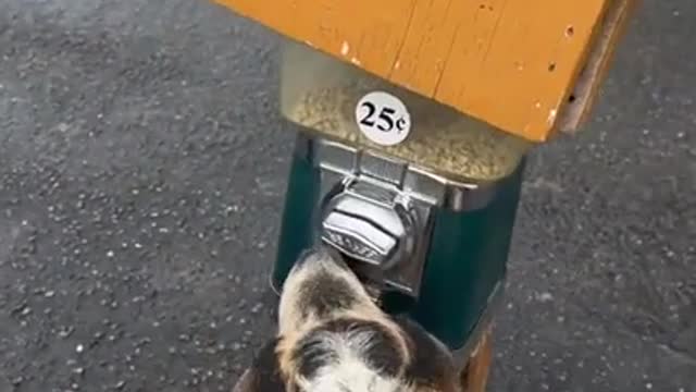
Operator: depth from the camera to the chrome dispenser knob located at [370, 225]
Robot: Maybe 160.5 cm.
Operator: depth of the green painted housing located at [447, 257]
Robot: Maybe 172.9 cm.
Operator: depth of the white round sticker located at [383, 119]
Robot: Maybe 158.5 cm.
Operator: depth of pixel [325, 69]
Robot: Maybe 161.0 cm.
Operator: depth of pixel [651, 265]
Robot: Maybe 232.4 cm.
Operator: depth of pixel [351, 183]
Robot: Maybe 163.9 cm.
